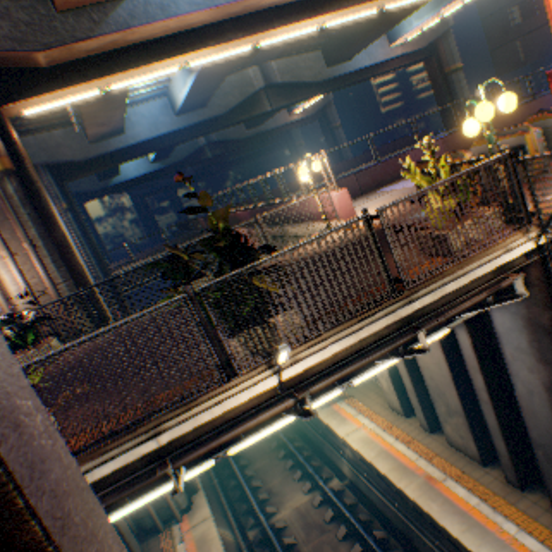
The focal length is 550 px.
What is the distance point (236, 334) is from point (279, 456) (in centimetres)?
1502

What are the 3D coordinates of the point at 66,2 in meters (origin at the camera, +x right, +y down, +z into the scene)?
(-4.91, -6.60, 14.76)

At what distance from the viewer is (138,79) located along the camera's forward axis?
17.9 metres

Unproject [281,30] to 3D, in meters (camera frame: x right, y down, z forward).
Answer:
(0.32, -7.79, 18.08)

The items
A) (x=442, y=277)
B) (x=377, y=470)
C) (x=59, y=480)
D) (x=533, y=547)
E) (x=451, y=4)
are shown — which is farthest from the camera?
(x=451, y=4)

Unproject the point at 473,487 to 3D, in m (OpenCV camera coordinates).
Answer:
(4.71, 5.04, 12.25)

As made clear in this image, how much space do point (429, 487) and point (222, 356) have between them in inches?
341

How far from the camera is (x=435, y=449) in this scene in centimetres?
1441

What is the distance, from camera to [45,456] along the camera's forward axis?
4.25 m

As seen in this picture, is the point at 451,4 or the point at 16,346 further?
the point at 451,4

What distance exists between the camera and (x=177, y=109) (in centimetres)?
3577

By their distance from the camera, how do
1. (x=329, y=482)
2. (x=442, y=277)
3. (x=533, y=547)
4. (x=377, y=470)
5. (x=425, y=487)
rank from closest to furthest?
1. (x=442, y=277)
2. (x=533, y=547)
3. (x=425, y=487)
4. (x=377, y=470)
5. (x=329, y=482)

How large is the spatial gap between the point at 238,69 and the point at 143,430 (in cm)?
3496

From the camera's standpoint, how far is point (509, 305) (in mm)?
9018

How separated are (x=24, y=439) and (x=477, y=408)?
36.2ft

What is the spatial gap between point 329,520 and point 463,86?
125ft

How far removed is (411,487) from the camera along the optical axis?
13.4m

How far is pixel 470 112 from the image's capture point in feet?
140

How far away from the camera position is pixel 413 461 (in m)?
14.4

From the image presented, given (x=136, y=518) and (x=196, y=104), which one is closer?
(x=136, y=518)

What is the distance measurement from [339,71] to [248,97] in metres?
7.06

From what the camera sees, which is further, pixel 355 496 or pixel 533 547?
pixel 355 496

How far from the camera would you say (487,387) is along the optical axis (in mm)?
11000
